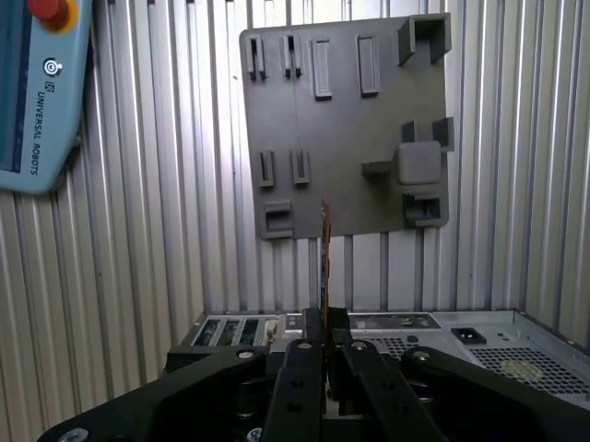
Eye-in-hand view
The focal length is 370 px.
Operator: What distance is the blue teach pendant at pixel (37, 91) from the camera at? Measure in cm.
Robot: 34.0 cm
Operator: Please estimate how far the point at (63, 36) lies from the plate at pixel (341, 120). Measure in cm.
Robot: 27.3 cm
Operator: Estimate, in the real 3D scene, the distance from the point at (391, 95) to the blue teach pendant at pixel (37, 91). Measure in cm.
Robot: 34.3 cm
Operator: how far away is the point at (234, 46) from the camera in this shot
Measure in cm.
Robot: 37.2 cm
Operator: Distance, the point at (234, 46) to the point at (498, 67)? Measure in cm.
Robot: 27.5 cm
